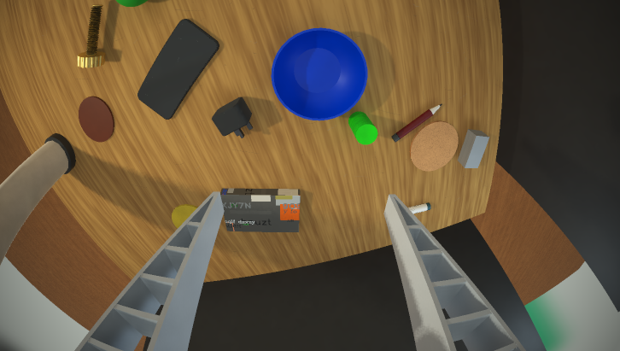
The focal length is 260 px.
1. Give me the difference in range between the marker @ (x=414, y=123) and the charger @ (x=233, y=118), the first being farther. Measure in metres.
0.058 m
2. Please determine whether the coaster @ (x=434, y=145) is closer to the camera than the spot at (x=92, y=55).
no
3. Tell me the distance from the viewpoint to the cylinder @ (x=362, y=128). Measure in metres.
0.343 m
4. From this vantage point, how far off is the spot at (x=172, y=113), in metres?
0.350 m
5. From where the camera sits, does the box @ (x=261, y=209) lie nearer than the bowl @ (x=319, y=74)?
no
6. Quick one: depth of the phone @ (x=177, y=68), in metres?
0.313 m
7. which one closer to camera, the spot at (x=568, y=132) or the spot at (x=88, y=2)?
the spot at (x=88, y=2)
